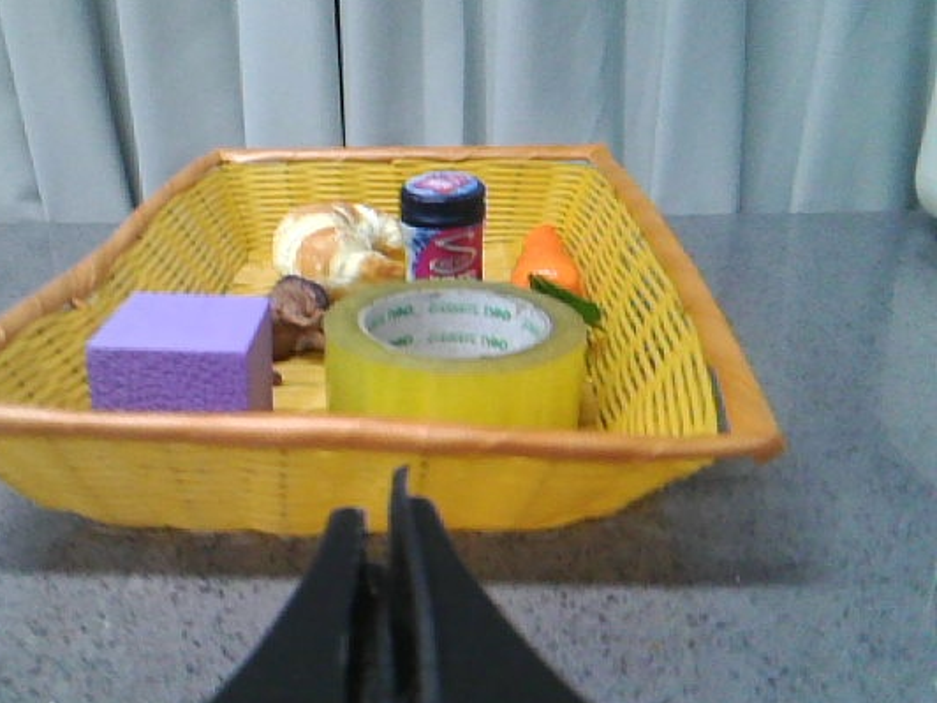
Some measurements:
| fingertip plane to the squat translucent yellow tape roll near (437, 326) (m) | 0.287 |
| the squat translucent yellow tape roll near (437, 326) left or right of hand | right |
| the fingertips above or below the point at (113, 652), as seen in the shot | above |
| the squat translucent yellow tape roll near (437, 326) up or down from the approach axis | down |
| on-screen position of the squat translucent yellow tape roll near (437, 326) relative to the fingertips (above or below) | above |
